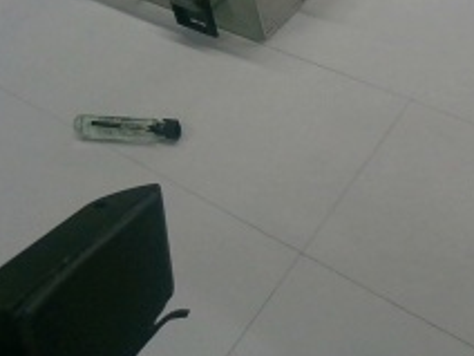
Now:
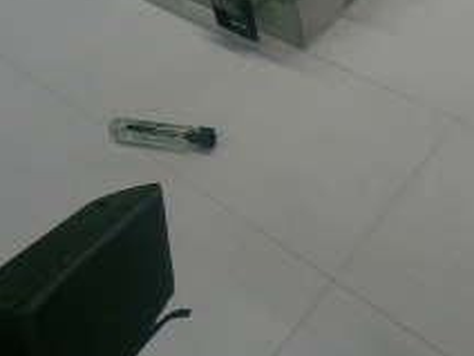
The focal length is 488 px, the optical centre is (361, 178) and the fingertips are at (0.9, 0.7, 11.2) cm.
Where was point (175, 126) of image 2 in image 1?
[139, 119]
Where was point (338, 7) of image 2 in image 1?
[294, 2]
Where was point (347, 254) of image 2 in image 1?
[313, 228]
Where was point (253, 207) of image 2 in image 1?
[221, 191]
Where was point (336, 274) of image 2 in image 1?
[303, 247]
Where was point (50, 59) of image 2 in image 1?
[9, 64]
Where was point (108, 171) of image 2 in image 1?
[75, 167]
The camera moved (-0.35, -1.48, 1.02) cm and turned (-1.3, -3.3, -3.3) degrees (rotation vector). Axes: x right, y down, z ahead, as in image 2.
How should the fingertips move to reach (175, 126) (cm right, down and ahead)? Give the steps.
In image 1: (139, 119)
Lens distortion: small
With the camera's turn undone = (139, 119) rotated by (1.3, 3.3, 3.3) degrees = (175, 98)
Parallax in y = 98 - 126 = -28 px
Pixels from centre = 98 - 178 = -80 px
Depth = (focal length * move down - pixels from centre * move ahead) / parallax = (488 * (-1.48) - (-80) * 1.02) / (-28) = (-722.24 - (-81.6)) / (-28) = -640.64 / (-28) = 22.9 cm
Right of the camera = (x - centre x) * depth / focal length = (175 - 361) * 22.9 / 488 = -8.7 cm
Down from the camera = (y - centre y) * depth / focal length = (126 - 178) * 22.9 / 488 = -2.4 cm
Offset = (right, down, depth) - fingertips = (-8.7, -2.4, 22.9) - (0.9, 0.7, 11.2) = (-9.6, -3.1, 11.7) cm
Would the fingertips close on that exact spot? no
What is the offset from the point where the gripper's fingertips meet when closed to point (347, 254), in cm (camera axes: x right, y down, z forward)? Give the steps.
In image 1: (313, 228)
Lens distortion: small
With the camera's turn undone = (313, 228) rotated by (1.3, 3.3, 3.3) degrees = (339, 215)
Parallax in y = 215 - 254 = -39 px
Pixels from centre = 215 - 178 = 37 px
Depth = (focal length * move down - pixels from centre * move ahead) / parallax = (488 * (-1.48) - 37 * 1.02) / (-39) = (-722.24 - 37.74) / (-39) = -759.98 / (-39) = 19.5 cm
Right of the camera = (x - centre x) * depth / focal length = (347 - 361) * 19.5 / 488 = -0.6 cm
Down from the camera = (y - centre y) * depth / focal length = (254 - 178) * 19.5 / 488 = 3.0 cm
Offset = (right, down, depth) - fingertips = (-0.6, 3.0, 19.5) - (0.9, 0.7, 11.2) = (-1.5, 2.3, 8.3) cm
Would the fingertips close on that exact spot? no
